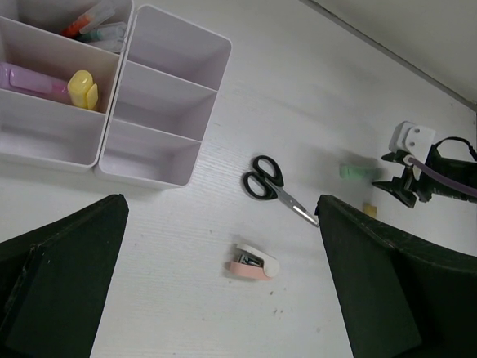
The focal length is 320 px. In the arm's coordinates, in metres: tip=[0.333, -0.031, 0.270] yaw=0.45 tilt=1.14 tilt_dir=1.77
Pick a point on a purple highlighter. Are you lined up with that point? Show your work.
Purple highlighter: at (11, 78)
Going straight down, the gripper lands at: (124, 217)
Offset right in the image ≈ -0.112 m
Offset up in the image ≈ 0.108 m
Image right, in the arm's axes = (cos(yaw), sin(yaw)) = (cos(0.45), sin(0.45)) = (0.900, 0.435)
Image up, in the arm's axes = (-sin(yaw), cos(yaw)) = (-0.435, 0.900)
Move = offset right × image right + offset up × image up = -0.112 × (0.900, 0.435) + 0.108 × (-0.435, 0.900) = (-0.148, 0.048) m
Target = tip + move = (0.333, -0.031) + (-0.148, 0.048) = (0.185, 0.017) m
Length of the move = √((-0.148)² + 0.048²) = 0.156 m
Lined up (within 0.02 m)? 0.156 ≥ 0.02, so no
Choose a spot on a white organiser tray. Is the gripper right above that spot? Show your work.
White organiser tray: at (144, 133)
Going straight down, the gripper lands at: (124, 217)
Offset right in the image ≈ 0.002 m
Offset up in the image ≈ 0.081 m
Image right, in the arm's axes = (cos(yaw), sin(yaw)) = (cos(0.45), sin(0.45)) = (0.900, 0.435)
Image up, in the arm's axes = (-sin(yaw), cos(yaw)) = (-0.435, 0.900)
Move = offset right × image right + offset up × image up = 0.002 × (0.900, 0.435) + 0.081 × (-0.435, 0.900) = (-0.033, 0.074) m
Target = tip + move = (0.333, -0.031) + (-0.033, 0.074) = (0.300, 0.043) m
Length of the move = √((-0.033)² + 0.074²) = 0.081 m
Lined up (within 0.02 m)? 0.081 ≥ 0.02, so no
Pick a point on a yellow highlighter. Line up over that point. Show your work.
Yellow highlighter: at (82, 88)
Going straight down, the gripper lands at: (124, 217)
Offset right in the image ≈ -0.061 m
Offset up in the image ≈ 0.099 m
Image right, in the arm's axes = (cos(yaw), sin(yaw)) = (cos(0.45), sin(0.45)) = (0.900, 0.435)
Image up, in the arm's axes = (-sin(yaw), cos(yaw)) = (-0.435, 0.900)
Move = offset right × image right + offset up × image up = -0.061 × (0.900, 0.435) + 0.099 × (-0.435, 0.900) = (-0.098, 0.063) m
Target = tip + move = (0.333, -0.031) + (-0.098, 0.063) = (0.235, 0.032) m
Length of the move = √((-0.098)² + 0.063²) = 0.117 m
Lined up before moving (within 0.02 m)? 0.117 ≥ 0.02, so no
